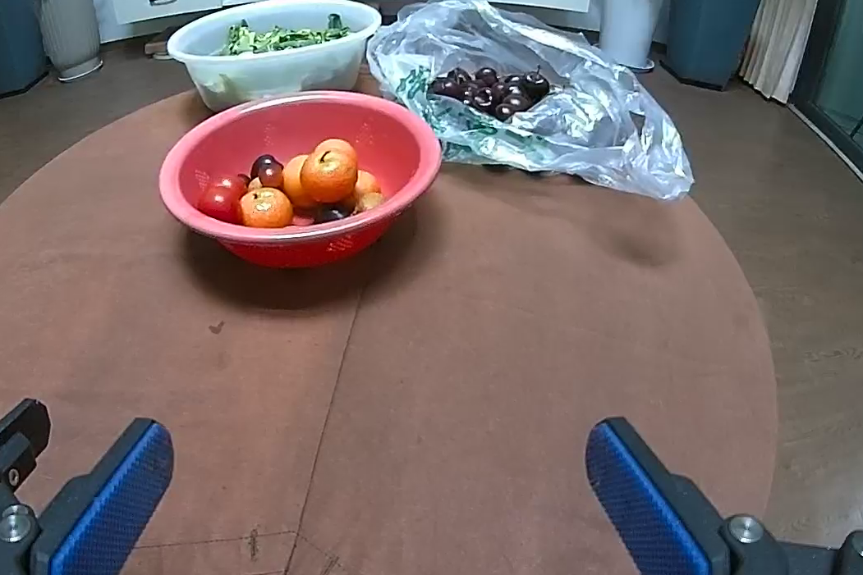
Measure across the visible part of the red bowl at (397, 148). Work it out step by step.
Physical span ≈ 18.1 cm
Edges: (162, 200), (440, 160)
Span in pixels = √((440 − 162)² + (200 − 160)²) = 281 px
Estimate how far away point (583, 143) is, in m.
0.364
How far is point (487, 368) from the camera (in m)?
0.272
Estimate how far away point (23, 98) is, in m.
1.901
